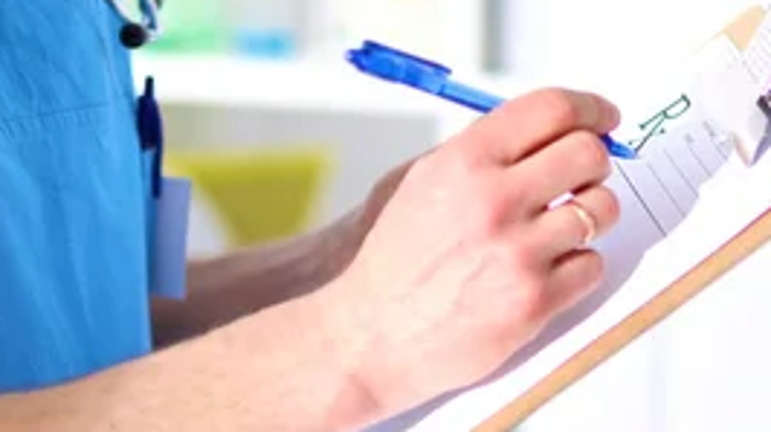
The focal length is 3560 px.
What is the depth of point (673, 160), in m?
1.308
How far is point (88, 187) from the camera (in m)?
1.374
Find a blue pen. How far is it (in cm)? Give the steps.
Position in the image: (439, 82)
Edge pixels: (352, 50), (636, 155)
Span in pixels = √((636 - 352)² + (155 - 50)²) = 303 px
Real span ≈ 10.6 cm
Depth = focal length · real span / span in pixels = 3560 · 10.6 / 303 = 124.5 cm
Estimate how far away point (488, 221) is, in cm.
117.5
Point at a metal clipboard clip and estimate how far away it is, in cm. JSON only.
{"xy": [766, 76], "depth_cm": 129.0}
